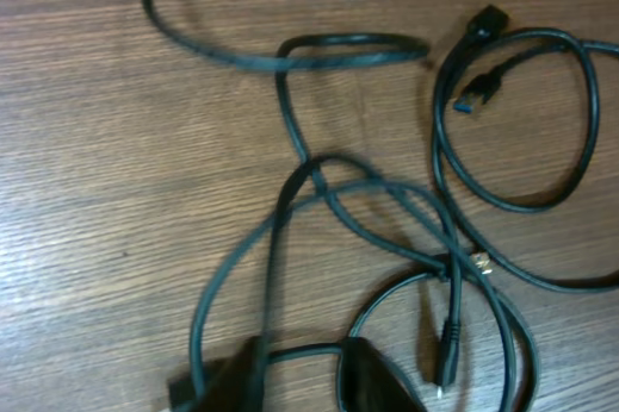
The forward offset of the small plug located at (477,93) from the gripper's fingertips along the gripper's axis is 16.5 cm.
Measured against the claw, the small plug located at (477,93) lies right.
